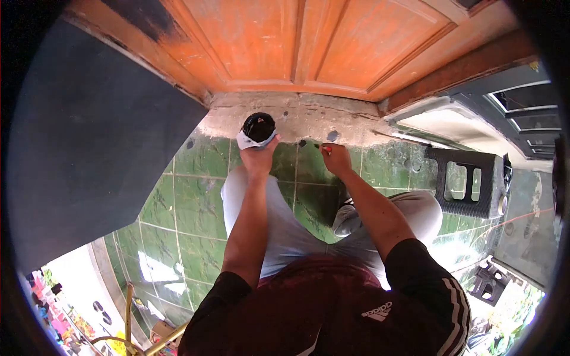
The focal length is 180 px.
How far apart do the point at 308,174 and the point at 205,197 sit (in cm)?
49.6

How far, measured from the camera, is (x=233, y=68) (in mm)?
535

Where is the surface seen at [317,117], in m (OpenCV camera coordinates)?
(0.134, -0.271, 0.751)

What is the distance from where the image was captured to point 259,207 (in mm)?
461

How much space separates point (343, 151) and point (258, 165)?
0.271m

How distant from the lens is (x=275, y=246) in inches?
18.61

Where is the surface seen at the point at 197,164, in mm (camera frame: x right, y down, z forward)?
(-421, -76, 795)

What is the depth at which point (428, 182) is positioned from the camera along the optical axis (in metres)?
0.817

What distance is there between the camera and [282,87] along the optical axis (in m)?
0.717

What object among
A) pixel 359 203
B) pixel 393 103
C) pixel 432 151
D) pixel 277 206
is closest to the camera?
pixel 359 203

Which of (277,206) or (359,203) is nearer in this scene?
(359,203)

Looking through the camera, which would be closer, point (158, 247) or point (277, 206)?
point (277, 206)

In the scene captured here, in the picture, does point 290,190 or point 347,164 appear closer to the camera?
point 347,164

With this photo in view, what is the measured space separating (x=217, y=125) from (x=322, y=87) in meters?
0.490

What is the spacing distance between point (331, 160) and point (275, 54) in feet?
1.229

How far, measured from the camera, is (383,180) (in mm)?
818

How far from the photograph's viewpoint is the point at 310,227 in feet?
2.723

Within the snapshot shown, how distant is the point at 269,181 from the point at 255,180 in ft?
0.355

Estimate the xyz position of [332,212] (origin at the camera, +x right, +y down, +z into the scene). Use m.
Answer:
(0.213, 0.147, 0.810)

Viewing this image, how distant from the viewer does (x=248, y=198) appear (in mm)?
464

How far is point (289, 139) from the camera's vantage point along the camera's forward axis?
784mm

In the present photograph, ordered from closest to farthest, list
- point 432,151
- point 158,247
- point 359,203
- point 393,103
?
point 359,203 < point 393,103 < point 432,151 < point 158,247

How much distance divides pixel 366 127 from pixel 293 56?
1.582 feet
